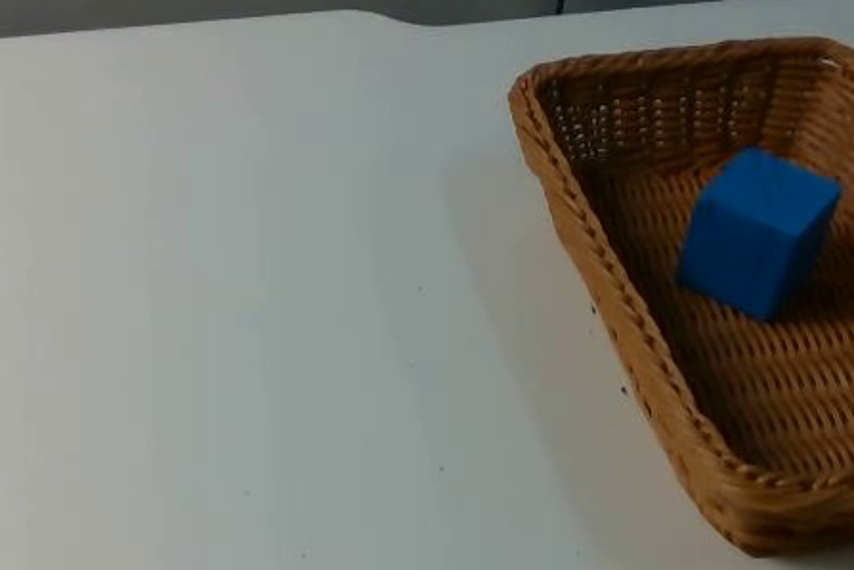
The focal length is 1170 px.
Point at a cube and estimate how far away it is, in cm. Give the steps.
Pixel: (757, 230)
Edge pixels: (727, 304), (786, 159)
Apparent size = sqrt((786 - 727)^2 + (304 - 159)^2) = 157 px
Physical size ≈ 7.2 cm
Depth = focal length * physical size / apparent size = 1170 * 7.2 / 157 = 53.7 cm
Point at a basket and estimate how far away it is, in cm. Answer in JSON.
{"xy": [629, 318], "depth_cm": 49.0}
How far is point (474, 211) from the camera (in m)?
0.636
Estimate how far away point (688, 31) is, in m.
0.763
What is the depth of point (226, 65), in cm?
72.8
